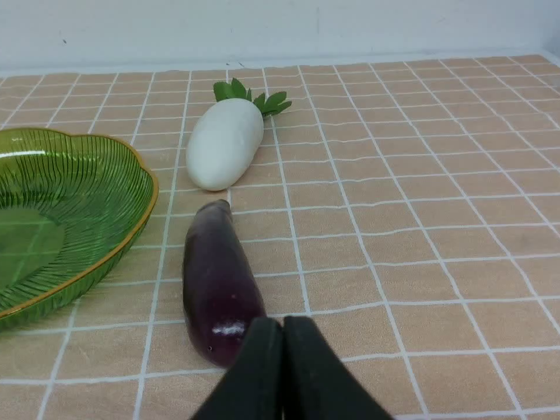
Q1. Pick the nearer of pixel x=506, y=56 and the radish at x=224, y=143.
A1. the radish at x=224, y=143

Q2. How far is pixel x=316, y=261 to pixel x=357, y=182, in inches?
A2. 4.7 inches

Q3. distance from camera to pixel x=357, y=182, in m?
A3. 0.462 metres

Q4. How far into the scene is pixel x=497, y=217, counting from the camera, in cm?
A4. 41.6 centimetres

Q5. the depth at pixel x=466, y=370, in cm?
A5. 29.1 centimetres

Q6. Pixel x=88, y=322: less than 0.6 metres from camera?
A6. yep

